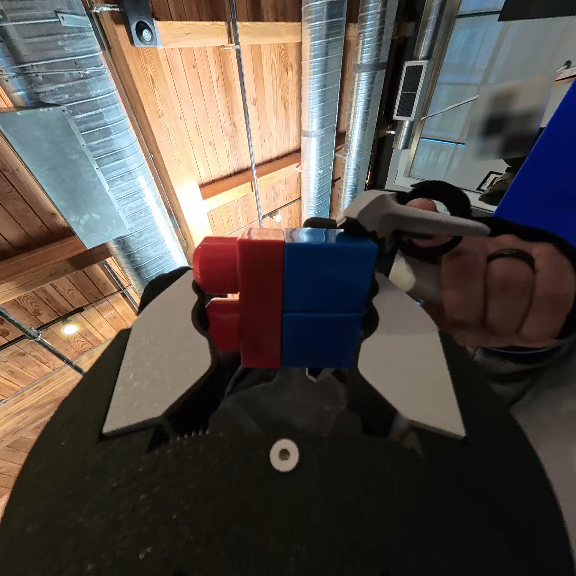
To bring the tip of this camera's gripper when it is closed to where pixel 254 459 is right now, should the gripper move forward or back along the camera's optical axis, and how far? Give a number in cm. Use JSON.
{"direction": "back", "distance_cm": 9.5}

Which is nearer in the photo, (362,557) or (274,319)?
(362,557)

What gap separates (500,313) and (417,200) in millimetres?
82

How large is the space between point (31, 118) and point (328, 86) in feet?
8.170

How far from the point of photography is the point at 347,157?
3.401 m

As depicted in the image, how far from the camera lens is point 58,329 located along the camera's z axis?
2413 mm

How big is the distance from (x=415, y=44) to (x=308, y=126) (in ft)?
7.460

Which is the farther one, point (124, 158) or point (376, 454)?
point (124, 158)

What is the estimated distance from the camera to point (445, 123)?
4182 mm

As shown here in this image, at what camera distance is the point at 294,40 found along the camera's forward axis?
2.403 meters

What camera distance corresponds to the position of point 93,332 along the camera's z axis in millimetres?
2679

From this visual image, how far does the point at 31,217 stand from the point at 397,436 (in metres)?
2.815

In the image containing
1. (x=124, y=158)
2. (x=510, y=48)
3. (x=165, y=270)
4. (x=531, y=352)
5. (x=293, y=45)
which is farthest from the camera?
(x=510, y=48)

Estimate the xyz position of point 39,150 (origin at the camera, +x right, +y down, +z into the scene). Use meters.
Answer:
(-1.211, -0.670, 1.177)

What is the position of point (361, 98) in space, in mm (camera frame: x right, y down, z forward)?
(880, -2268, 2889)

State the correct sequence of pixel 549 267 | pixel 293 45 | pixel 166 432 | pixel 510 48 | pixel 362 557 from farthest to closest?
1. pixel 510 48
2. pixel 293 45
3. pixel 549 267
4. pixel 166 432
5. pixel 362 557

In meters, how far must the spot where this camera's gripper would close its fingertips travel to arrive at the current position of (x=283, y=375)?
0.357

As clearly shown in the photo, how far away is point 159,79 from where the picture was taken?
1590 millimetres

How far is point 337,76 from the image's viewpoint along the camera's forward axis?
2.526 m

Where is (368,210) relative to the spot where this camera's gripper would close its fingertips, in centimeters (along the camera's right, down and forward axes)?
(3.4, -2.3, -4.3)

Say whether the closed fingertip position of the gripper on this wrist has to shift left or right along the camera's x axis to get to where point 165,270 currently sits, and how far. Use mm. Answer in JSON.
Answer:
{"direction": "left", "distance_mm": 996}

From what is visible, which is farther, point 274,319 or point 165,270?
point 165,270

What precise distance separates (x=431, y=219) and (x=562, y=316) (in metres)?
0.097

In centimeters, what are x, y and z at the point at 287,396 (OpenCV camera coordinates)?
(0.0, 19.2, 42.8)

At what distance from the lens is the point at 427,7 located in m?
3.082

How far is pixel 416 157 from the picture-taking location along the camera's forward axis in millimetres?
4740

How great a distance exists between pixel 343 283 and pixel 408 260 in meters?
0.091
